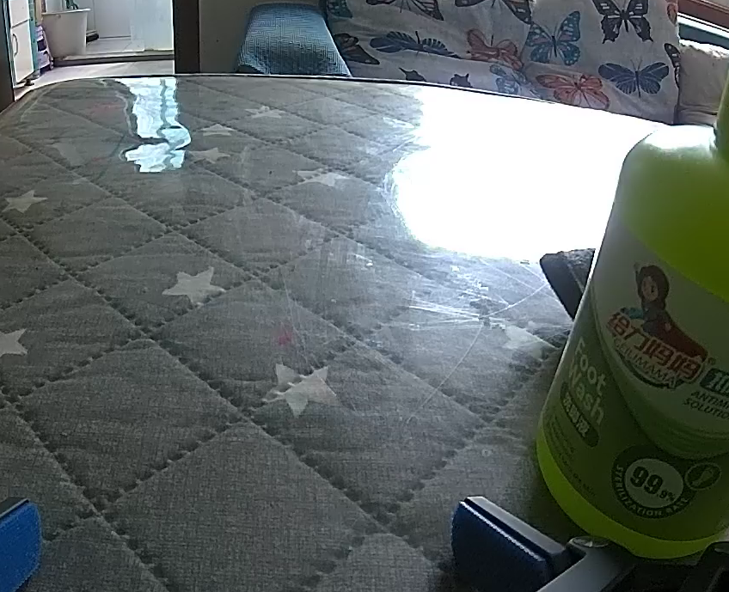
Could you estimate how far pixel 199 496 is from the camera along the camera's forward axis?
0.155 m

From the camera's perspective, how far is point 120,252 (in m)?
0.255

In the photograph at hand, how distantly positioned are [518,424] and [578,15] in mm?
1942

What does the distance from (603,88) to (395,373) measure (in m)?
1.906

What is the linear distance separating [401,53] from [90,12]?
2.917 metres

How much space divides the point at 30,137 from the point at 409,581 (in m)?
0.370

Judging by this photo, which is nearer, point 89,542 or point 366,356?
point 89,542

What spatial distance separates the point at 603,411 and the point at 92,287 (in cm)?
18.6

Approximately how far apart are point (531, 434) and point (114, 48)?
4069mm

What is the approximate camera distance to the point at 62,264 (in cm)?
24.3

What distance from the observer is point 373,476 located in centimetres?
17.0

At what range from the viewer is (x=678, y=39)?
6.051ft

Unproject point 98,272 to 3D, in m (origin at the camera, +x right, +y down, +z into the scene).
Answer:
(-0.105, -0.010, 0.239)

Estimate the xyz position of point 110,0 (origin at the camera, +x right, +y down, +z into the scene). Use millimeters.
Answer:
(-1585, -2009, 3681)

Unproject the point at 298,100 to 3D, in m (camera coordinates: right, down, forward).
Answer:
(-0.046, -0.148, 0.468)

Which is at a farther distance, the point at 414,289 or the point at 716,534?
the point at 414,289

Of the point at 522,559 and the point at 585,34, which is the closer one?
the point at 522,559

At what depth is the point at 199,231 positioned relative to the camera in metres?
0.277

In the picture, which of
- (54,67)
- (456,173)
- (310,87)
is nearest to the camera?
(456,173)

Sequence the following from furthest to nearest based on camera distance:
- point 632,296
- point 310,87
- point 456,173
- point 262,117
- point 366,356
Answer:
point 310,87
point 262,117
point 456,173
point 366,356
point 632,296

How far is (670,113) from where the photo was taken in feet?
6.120

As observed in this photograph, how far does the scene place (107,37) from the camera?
3729mm

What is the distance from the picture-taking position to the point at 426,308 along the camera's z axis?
0.798 ft
